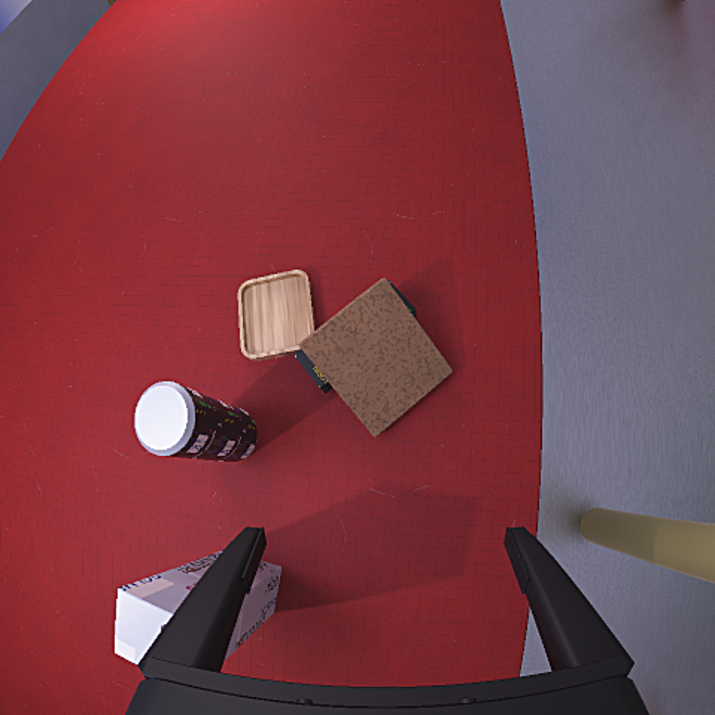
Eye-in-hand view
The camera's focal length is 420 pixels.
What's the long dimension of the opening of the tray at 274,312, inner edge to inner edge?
about 7.8 cm
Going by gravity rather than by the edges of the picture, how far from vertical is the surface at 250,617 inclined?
about 0 deg
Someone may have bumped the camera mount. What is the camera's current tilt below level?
about 73 deg
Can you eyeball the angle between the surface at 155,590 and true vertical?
about 0 deg
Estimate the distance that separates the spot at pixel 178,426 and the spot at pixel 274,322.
about 17.8 cm
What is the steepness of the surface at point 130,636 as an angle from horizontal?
about 0 deg
